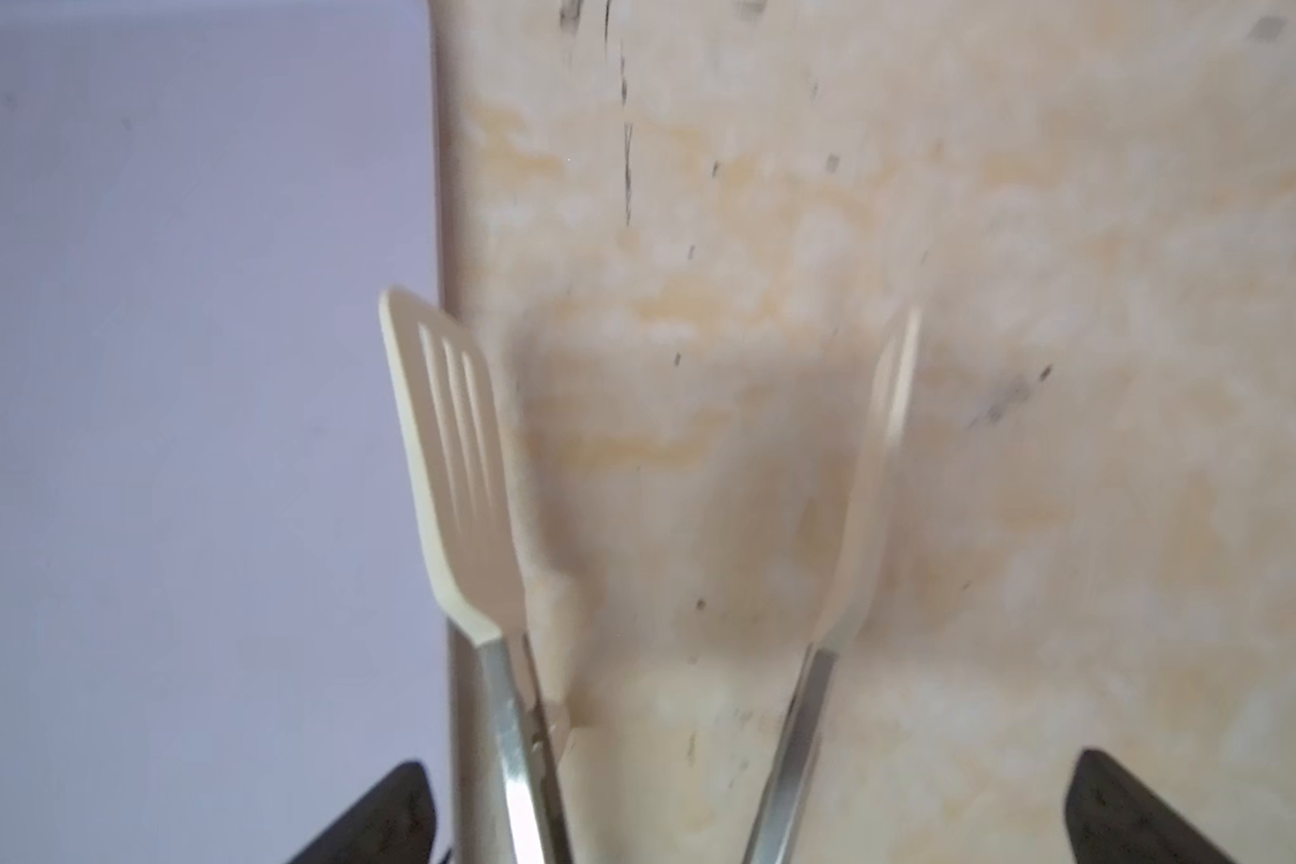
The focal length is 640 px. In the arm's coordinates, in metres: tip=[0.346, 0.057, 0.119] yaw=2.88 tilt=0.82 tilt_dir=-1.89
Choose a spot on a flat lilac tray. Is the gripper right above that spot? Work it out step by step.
Flat lilac tray: pixel (112, 373)
Going straight down, the gripper lands at: (716, 741)
Gap right in the picture ≈ -0.201 m
Gap up in the picture ≈ 0.106 m
Picture right, in the arm's axes = (cos(yaw), sin(yaw)) = (cos(2.88), sin(2.88)) = (-0.966, 0.259)
Picture up, in the arm's axes = (-sin(yaw), cos(yaw)) = (-0.259, -0.966)
Move = gap right × picture right + gap up × picture up = -0.201 × (-0.966, 0.259) + 0.106 × (-0.259, -0.966) = (0.167, -0.154) m
New position = tip + move = (0.346, 0.057) + (0.167, -0.154) = (0.513, -0.097) m
Distance to move = √(0.167² + (-0.154)²) = 0.227 m
Lined up (within 0.02 m)? 0.227 ≥ 0.02, so no
